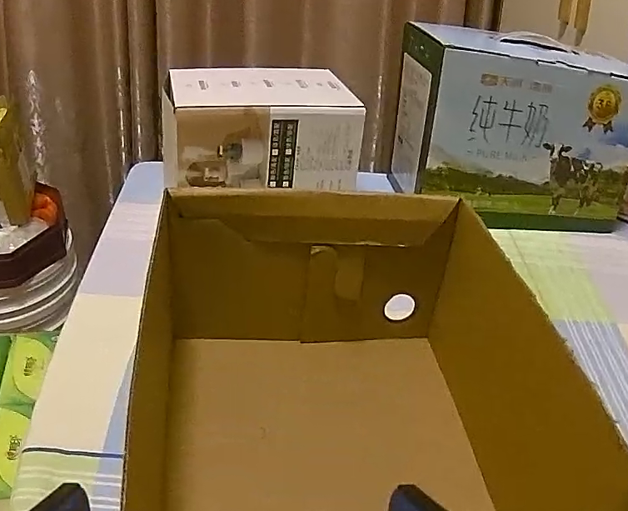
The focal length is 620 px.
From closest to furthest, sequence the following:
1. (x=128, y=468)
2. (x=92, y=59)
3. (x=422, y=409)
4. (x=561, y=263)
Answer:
(x=128, y=468)
(x=422, y=409)
(x=561, y=263)
(x=92, y=59)

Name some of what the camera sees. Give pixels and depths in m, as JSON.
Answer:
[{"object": "white box", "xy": [262, 128], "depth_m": 0.576}, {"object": "open cardboard box", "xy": [525, 316], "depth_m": 0.346}]

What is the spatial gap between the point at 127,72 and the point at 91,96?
0.489 feet

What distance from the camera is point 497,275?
385mm

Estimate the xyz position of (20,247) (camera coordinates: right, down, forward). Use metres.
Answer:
(-0.503, -0.024, 0.991)

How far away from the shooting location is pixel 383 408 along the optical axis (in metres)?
0.433

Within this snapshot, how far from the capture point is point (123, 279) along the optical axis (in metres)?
0.534

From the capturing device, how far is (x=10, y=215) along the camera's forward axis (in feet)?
3.290

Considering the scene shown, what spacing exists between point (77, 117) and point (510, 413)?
4.850 ft

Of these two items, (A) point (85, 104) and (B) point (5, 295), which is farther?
(A) point (85, 104)

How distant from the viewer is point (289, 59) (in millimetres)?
1541

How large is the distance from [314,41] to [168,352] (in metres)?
1.275

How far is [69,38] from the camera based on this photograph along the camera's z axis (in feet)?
4.694

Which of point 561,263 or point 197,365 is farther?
point 561,263

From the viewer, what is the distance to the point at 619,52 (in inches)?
37.00

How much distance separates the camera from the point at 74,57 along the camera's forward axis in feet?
4.799

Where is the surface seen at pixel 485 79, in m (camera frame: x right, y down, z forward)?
(0.173, -0.179, 0.594)

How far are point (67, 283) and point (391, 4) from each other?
1005 mm
